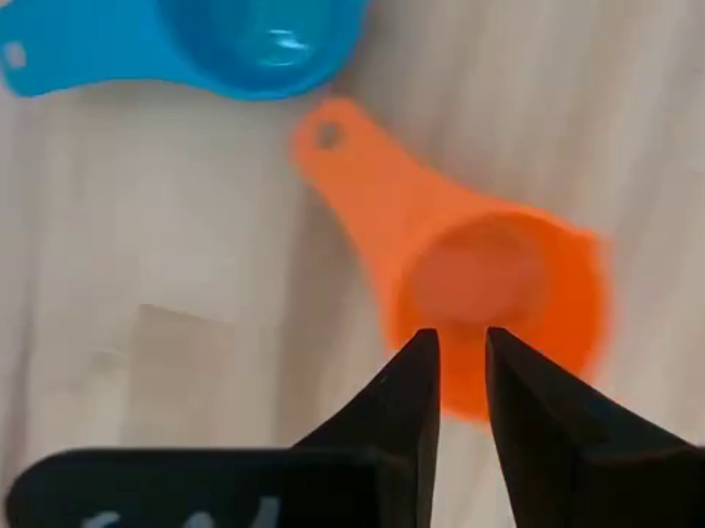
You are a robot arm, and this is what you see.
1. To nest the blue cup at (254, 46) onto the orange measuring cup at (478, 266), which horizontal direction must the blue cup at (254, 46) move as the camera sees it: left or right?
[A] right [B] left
[A]
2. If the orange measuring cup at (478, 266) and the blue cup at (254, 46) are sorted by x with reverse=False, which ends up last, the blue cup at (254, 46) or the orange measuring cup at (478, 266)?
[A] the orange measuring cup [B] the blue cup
[A]
